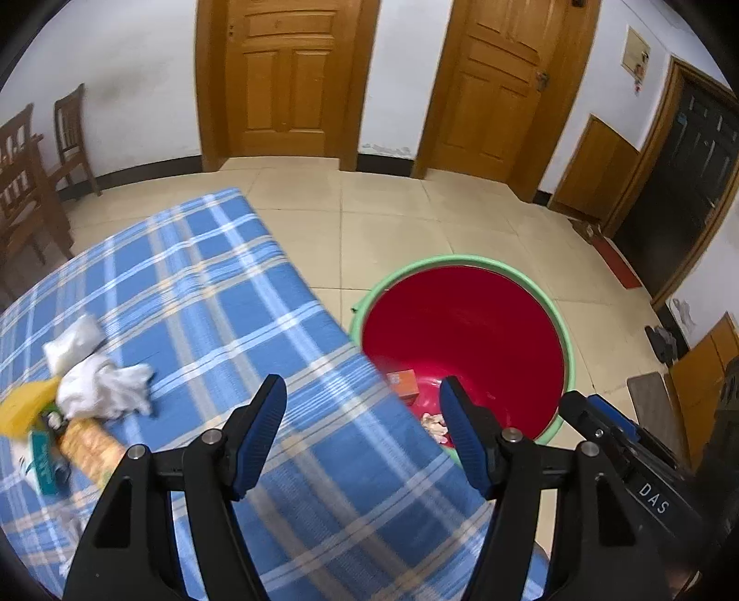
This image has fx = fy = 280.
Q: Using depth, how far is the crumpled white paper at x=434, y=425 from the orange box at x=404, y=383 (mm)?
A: approx. 83 mm
